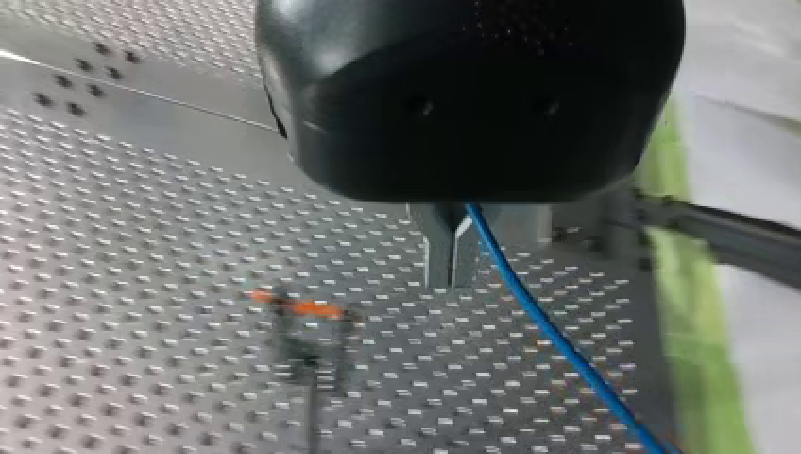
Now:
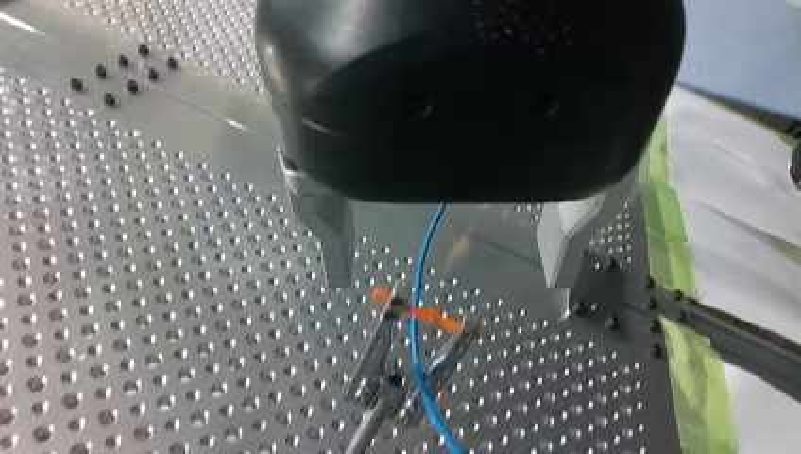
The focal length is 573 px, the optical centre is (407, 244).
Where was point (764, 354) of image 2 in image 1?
[765, 247]
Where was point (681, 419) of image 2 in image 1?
[670, 328]
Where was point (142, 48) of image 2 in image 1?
[99, 47]
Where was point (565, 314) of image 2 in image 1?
[545, 243]
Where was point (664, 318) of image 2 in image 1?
[651, 229]
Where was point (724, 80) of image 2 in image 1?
out of view
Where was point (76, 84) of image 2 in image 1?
[42, 99]
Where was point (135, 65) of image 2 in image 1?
[95, 67]
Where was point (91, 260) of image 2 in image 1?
[77, 269]
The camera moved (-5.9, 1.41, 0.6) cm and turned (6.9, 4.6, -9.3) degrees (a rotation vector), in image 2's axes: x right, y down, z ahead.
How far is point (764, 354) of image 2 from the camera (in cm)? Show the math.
Same point in image 1: (765, 247)
Lens distortion: small
Without the rotation = (765, 247) rotated by (-6.9, -4.6, 9.3) degrees = (698, 367)
Shift in x = 698 - 764 = -66 px
Pixels from centre = 698 - 407 = 291 px
Depth = (focal length * move right - pixels from centre * move ahead) / shift = (573 * (-5.9) - 291 * 0.6) / (-66) = (-3380.7 - 174.6) / (-66) = -3555.3 / (-66) = 53.9 cm
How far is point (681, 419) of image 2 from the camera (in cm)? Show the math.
Same point in image 1: (670, 328)
Lens distortion: small
Without the rotation = (670, 328) rotated by (-6.9, -4.6, 9.3) degrees = (601, 434)
Shift in x = 601 - 681 = -80 px
Pixels from centre = 601 - 407 = 194 px
Depth = (focal length * move right - pixels from centre * move ahead) / shift = (573 * (-5.9) - 194 * 0.6) / (-80) = (-3380.7 - 116.4) / (-80) = -3497.1 / (-80) = 43.7 cm
